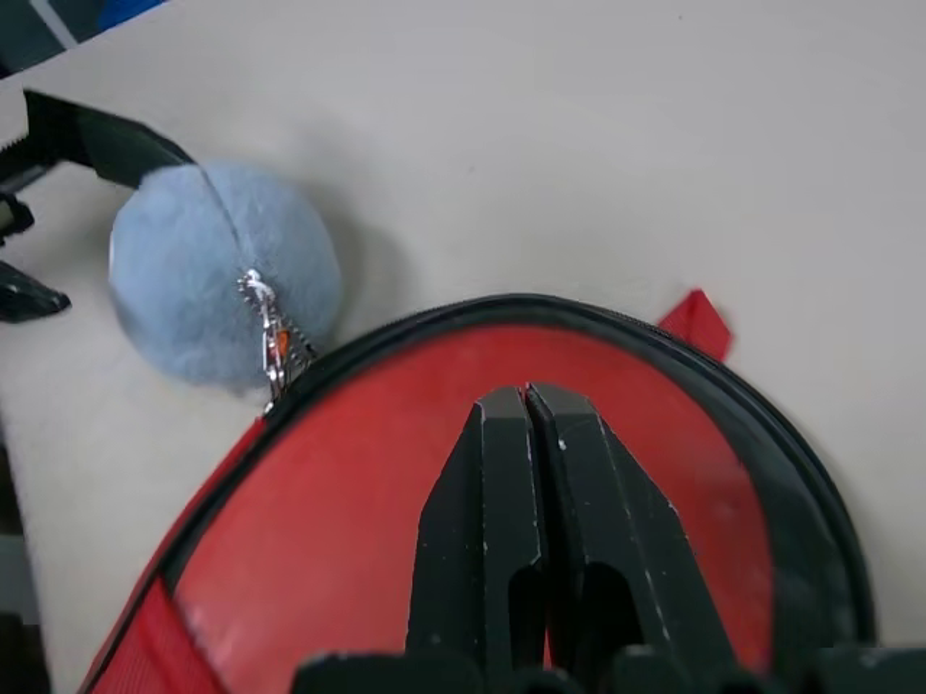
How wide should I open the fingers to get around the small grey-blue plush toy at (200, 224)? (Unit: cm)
7.6
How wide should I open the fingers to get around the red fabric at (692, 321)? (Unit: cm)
2.1
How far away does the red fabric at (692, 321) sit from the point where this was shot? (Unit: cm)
19.1
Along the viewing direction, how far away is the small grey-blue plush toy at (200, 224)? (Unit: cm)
18.4
